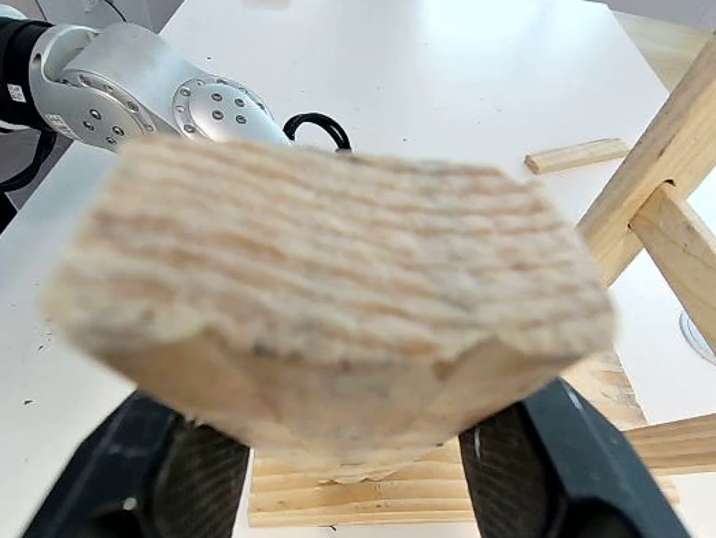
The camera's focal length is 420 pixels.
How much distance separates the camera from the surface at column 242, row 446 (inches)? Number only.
3.1
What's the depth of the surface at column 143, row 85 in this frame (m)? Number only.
0.229
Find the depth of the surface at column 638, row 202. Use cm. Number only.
21.4
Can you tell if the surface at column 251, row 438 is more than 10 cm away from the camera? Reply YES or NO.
NO.
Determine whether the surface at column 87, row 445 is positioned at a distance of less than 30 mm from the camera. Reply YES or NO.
NO.
